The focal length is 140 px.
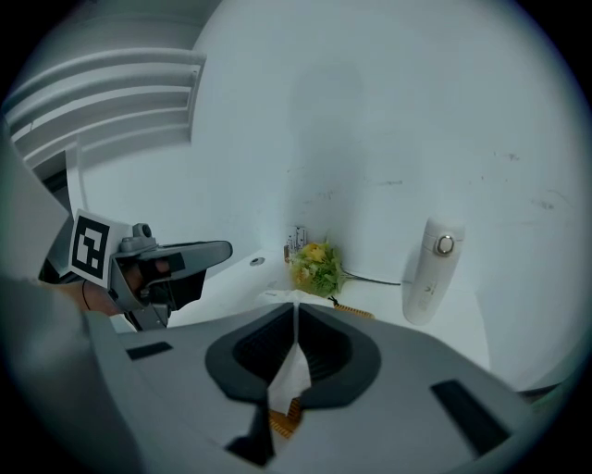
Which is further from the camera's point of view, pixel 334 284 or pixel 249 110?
pixel 249 110

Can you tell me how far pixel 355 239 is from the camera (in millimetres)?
351

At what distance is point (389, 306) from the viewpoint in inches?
9.98

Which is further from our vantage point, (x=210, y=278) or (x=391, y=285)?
(x=210, y=278)

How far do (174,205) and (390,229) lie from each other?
1.290 metres

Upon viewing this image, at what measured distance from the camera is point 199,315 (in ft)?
1.068

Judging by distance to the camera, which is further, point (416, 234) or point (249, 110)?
point (249, 110)

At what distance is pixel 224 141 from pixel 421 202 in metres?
0.828

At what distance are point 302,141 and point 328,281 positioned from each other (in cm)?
38.2

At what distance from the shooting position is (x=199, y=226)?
39.56 inches

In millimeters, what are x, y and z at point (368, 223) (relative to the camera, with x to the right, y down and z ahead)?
(175, -27, 314)

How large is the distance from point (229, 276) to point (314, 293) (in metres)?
0.344

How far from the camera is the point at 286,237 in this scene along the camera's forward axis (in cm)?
52.1

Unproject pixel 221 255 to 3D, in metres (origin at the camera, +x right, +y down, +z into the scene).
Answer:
(-0.091, 0.025, 0.157)

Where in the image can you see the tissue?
[289,378]

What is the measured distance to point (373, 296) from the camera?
295mm

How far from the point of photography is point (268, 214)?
1.802 ft

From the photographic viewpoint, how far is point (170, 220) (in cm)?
83.1
